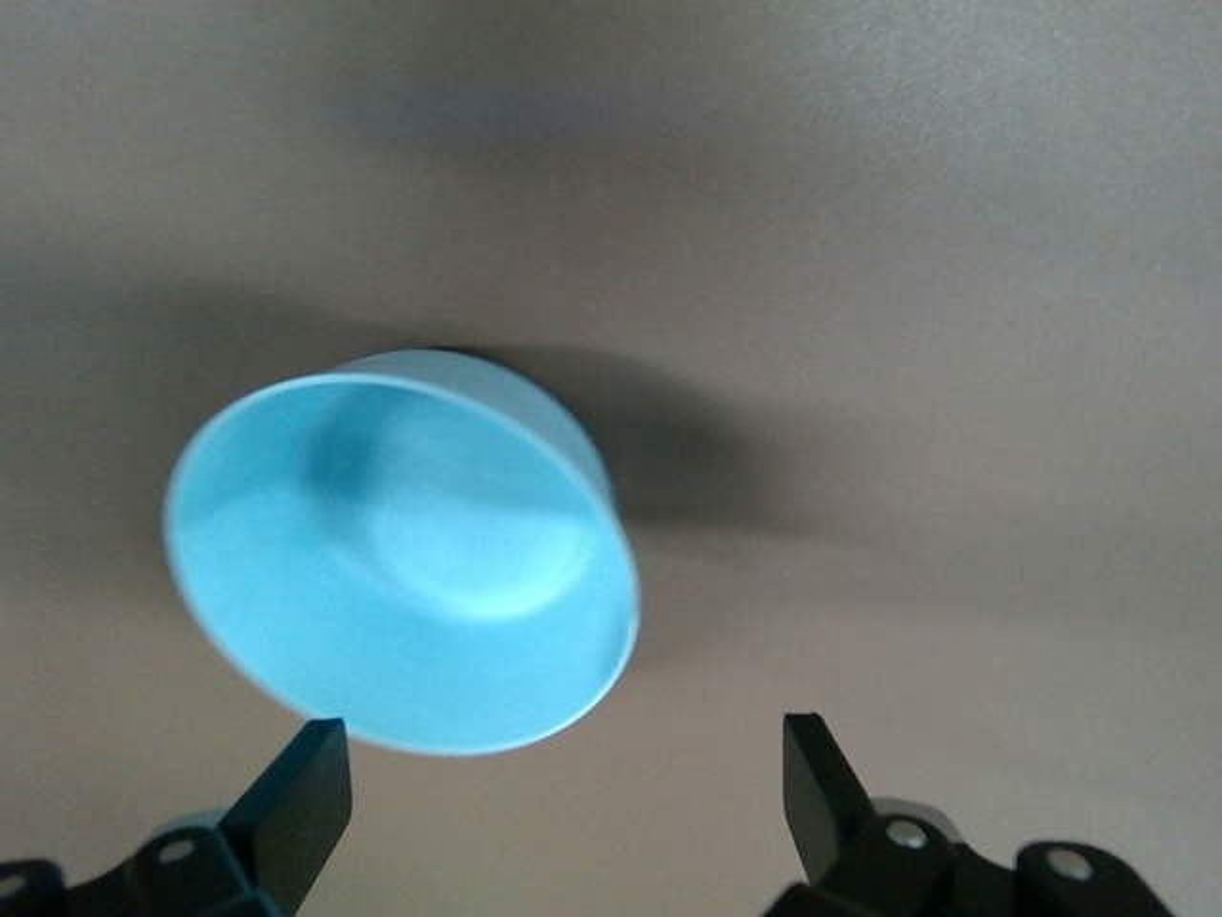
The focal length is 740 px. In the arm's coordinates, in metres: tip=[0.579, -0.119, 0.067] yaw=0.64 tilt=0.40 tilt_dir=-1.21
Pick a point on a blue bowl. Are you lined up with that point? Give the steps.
Blue bowl: pixel (396, 543)
Going straight down, the gripper lands at: (600, 567)
Gap right in the picture: about -0.067 m
Gap up in the picture: about -0.005 m (measured parallel to the ground, though from here the point appears above the landing spot)
Picture right, in the arm's axes = (cos(yaw), sin(yaw)) = (cos(0.64), sin(0.64)) = (0.802, 0.597)
Picture up, in the arm's axes = (-sin(yaw), cos(yaw)) = (-0.597, 0.802)
Move = gap right * picture right + gap up * picture up = -0.067 * (0.802, 0.597) + (-0.005) * (-0.597, 0.802) = (-0.051, -0.044) m
Goal = tip + move = (0.579, -0.119) + (-0.051, -0.044) = (0.528, -0.163) m
Length of the move = sqrt((-0.051)^2 + (-0.044)^2) = 0.067 m
Lined up (within 0.02 m)? 0.067 >= 0.02, so no
